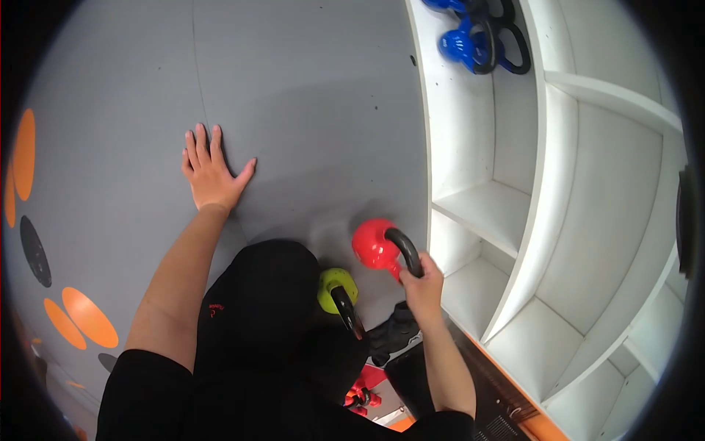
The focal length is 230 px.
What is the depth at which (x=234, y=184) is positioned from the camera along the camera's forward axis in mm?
373

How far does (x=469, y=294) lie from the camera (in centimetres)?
74.5

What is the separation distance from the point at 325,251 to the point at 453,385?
1.359 ft

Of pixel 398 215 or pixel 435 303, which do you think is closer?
pixel 435 303

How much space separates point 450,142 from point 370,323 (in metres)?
0.646

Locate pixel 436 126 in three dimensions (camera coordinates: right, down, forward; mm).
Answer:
(220, -242, 507)

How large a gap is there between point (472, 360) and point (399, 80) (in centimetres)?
141.7

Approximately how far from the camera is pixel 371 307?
74.6 centimetres

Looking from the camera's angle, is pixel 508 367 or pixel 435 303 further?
pixel 508 367

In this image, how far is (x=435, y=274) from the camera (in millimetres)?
373

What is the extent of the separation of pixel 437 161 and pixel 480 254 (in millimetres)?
538

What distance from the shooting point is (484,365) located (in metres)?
0.956

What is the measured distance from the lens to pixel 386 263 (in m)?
0.485

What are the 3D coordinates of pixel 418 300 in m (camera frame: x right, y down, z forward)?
(0.121, 0.137, 0.367)

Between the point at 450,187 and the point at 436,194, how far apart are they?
0.060 metres

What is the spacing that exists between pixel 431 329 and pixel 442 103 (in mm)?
519

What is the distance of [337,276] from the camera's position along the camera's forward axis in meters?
0.511

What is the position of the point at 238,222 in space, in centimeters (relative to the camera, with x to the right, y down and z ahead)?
(-23.8, 0.0, 44.1)

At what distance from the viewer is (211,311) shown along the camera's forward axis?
0.310 m

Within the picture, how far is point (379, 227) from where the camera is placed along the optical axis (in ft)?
1.494
